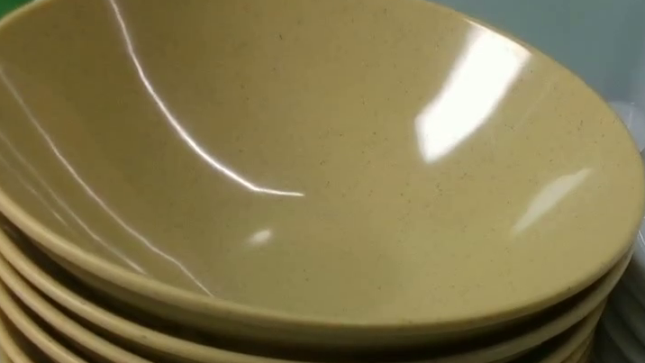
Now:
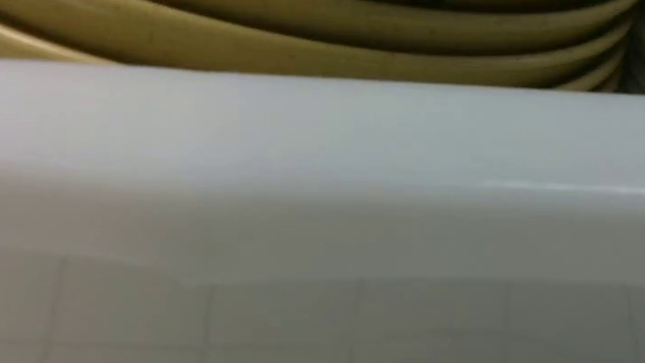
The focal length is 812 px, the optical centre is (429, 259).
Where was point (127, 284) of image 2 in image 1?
out of view
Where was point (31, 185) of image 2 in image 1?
out of view
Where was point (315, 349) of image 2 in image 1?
out of view
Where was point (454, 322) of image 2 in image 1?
out of view
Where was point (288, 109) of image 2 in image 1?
out of view
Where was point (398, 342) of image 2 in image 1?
out of view
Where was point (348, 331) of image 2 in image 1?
out of view
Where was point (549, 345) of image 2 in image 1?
out of view
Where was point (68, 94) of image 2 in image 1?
out of view
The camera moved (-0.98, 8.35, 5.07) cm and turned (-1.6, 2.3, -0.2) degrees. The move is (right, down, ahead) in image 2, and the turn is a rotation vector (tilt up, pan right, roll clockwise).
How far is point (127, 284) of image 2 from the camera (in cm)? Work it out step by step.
In image 1: out of view, so can't triangulate
Depth by eye ≈ 14.3 cm
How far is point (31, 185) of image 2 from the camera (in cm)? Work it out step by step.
In image 1: out of view, so can't triangulate
Depth by eye ≈ 11.9 cm
